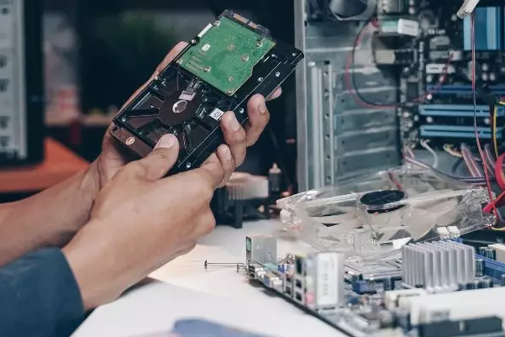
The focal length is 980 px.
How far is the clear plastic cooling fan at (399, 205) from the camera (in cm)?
113.0
